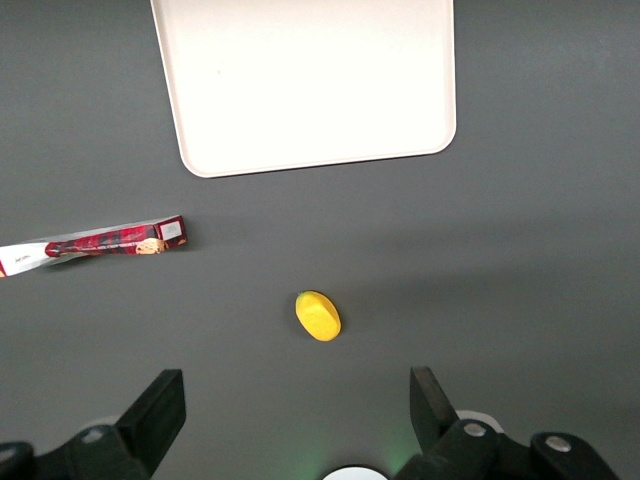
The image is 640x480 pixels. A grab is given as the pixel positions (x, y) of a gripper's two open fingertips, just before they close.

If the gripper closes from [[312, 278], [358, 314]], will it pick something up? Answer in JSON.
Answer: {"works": false, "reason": "slips"}

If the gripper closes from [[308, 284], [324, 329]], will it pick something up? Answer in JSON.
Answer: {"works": false, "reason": "finger_hits_object"}

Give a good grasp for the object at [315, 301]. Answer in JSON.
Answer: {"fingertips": [[301, 330], [343, 298]]}

